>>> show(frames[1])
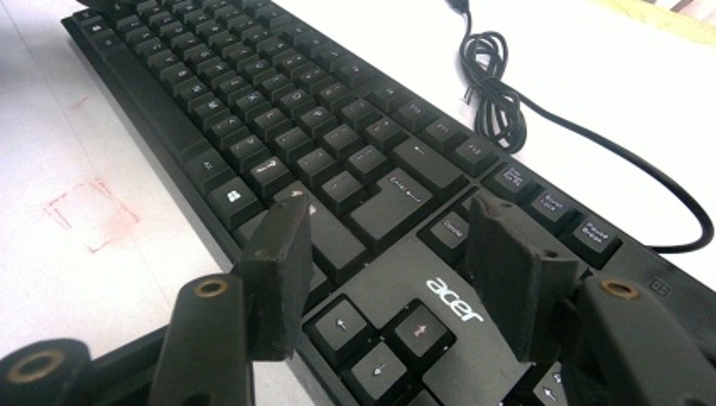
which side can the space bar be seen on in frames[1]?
left
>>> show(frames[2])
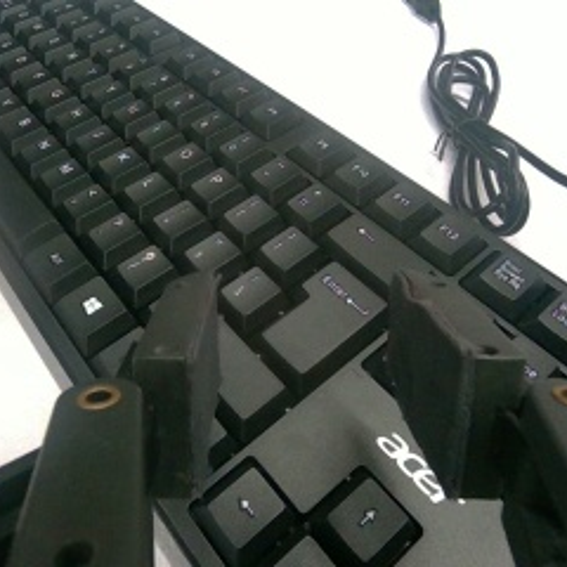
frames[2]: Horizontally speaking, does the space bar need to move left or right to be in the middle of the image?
right
